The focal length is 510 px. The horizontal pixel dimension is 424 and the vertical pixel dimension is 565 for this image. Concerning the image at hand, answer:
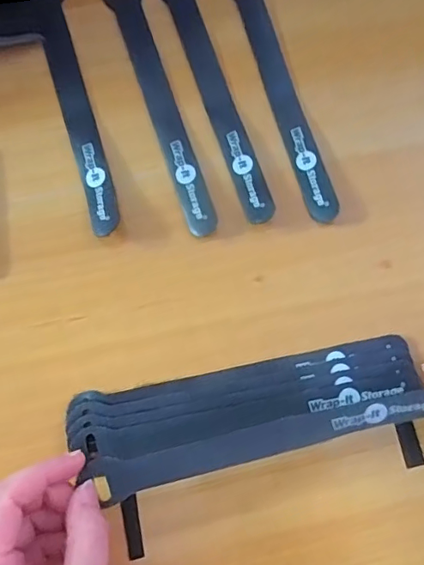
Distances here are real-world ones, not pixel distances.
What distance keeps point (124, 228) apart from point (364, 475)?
0.208m

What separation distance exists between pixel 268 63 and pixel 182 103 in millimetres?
69

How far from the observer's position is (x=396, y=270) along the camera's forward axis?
317 millimetres

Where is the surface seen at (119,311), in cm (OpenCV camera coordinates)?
(-5.6, 1.8, 31.3)

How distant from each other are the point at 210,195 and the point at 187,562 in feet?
0.706

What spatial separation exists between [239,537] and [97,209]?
0.209 m

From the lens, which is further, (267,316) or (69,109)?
(69,109)

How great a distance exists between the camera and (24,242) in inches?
12.86

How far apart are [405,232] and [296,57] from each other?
0.497ft

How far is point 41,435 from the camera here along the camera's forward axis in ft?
0.943

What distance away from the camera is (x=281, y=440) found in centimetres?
26.3

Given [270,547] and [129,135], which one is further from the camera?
[129,135]

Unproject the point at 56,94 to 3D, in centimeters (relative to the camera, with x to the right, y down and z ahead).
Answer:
(-10.7, -12.9, 35.8)

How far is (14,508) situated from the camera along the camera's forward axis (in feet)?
0.739

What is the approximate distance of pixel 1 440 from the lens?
0.288 metres

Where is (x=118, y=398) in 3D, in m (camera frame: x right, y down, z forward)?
(-0.053, 0.067, 0.293)

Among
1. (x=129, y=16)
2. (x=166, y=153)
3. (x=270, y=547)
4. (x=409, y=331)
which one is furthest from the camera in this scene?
(x=129, y=16)

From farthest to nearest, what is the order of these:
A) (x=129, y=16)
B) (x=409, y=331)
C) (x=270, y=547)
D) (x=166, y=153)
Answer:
1. (x=129, y=16)
2. (x=166, y=153)
3. (x=409, y=331)
4. (x=270, y=547)

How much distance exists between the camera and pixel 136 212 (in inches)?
13.00

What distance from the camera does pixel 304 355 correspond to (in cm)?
29.9

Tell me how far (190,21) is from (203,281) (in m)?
0.198

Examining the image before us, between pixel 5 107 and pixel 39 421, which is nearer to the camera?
pixel 39 421

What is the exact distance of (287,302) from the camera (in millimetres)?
310
